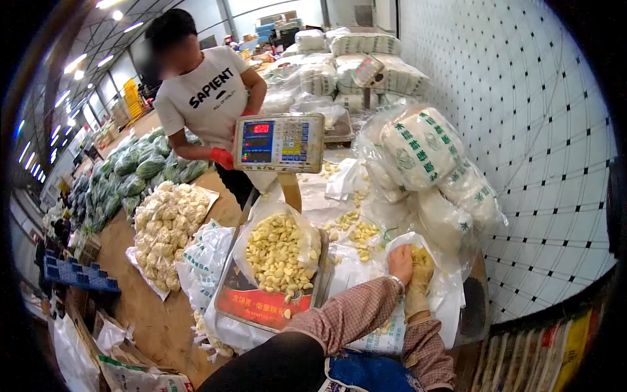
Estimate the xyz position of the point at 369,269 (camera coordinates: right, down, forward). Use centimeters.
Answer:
(17.3, 20.5, 62.6)

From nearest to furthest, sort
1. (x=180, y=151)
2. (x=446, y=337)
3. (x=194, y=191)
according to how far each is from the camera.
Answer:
1. (x=446, y=337)
2. (x=180, y=151)
3. (x=194, y=191)

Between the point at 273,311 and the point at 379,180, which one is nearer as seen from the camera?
the point at 273,311

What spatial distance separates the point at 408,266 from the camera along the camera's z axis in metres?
0.400

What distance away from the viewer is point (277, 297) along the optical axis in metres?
0.502

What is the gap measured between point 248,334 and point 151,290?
1596mm

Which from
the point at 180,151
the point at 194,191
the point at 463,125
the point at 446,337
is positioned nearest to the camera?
the point at 446,337

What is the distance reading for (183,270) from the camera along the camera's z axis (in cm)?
88.2

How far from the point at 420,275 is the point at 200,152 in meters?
0.827

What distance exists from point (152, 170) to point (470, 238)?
2862 mm

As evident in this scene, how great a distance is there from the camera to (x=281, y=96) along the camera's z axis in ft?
3.846

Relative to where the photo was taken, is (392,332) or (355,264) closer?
(392,332)

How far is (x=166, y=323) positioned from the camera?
1.127 m

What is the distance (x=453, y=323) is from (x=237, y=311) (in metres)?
0.660

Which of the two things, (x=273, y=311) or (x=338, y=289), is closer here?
(x=273, y=311)

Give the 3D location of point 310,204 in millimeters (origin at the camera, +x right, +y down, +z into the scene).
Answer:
(-25, -13, 792)

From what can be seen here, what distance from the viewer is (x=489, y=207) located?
17.33 inches

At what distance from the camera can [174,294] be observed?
1.295 meters

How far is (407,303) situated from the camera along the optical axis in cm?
37.3

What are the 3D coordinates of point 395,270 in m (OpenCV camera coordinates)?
(0.174, 0.138, 0.402)

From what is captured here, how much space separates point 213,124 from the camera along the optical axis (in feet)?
2.216

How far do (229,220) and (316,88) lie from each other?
1.385 m

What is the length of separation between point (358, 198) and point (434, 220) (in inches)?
12.62
